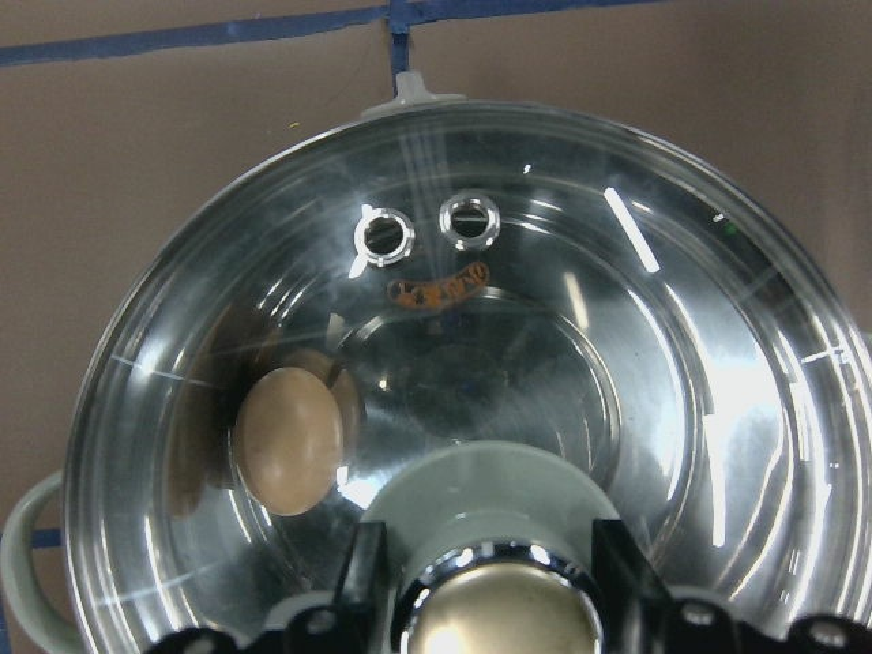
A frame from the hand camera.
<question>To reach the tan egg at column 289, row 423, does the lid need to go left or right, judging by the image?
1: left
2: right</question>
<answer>1</answer>
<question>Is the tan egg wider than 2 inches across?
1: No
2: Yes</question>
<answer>1</answer>
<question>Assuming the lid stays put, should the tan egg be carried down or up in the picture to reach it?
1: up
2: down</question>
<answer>1</answer>
